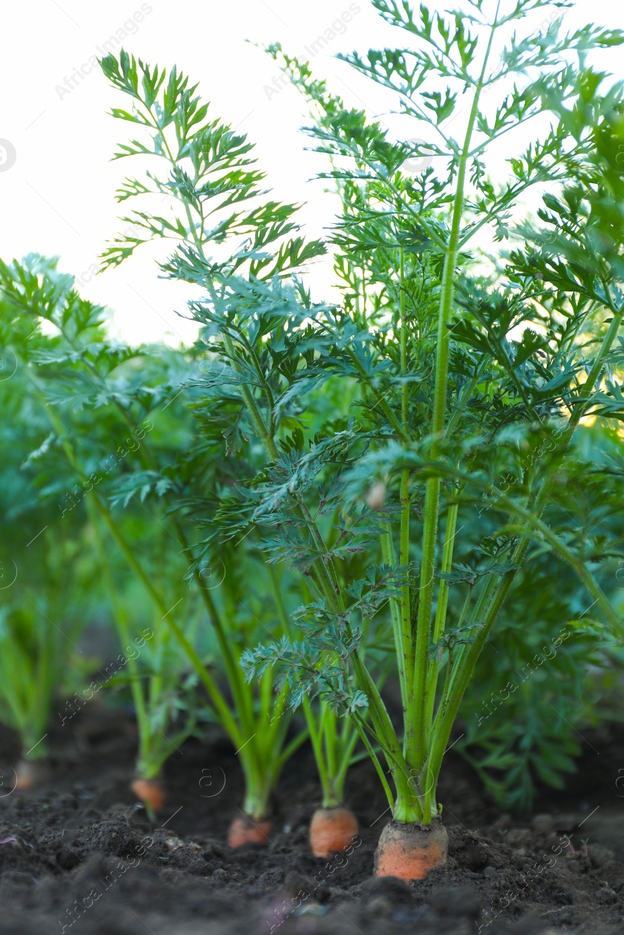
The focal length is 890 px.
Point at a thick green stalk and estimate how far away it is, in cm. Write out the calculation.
Pixel: (439, 424)
Edges: (416, 767), (495, 21)
Apparent span = sqrt((495 - 416)^2 + (767 - 21)^2) = 750 px
Real span ≈ 37.8 cm
Distance = focal length * real span / apparent span = 890 * 37.8 / 750 = 44.9 cm
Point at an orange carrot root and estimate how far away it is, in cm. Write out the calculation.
Pixel: (411, 849)
Edges: (375, 862), (447, 836)
Apparent span = sqrt((447 - 375)^2 + (862 - 836)^2) = 77 px
Real span ≈ 4.0 cm
Distance = focal length * real span / apparent span = 890 * 4.0 / 77 = 46.2 cm
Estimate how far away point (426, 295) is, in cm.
47.0
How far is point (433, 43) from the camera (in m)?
0.424
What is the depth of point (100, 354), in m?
0.576
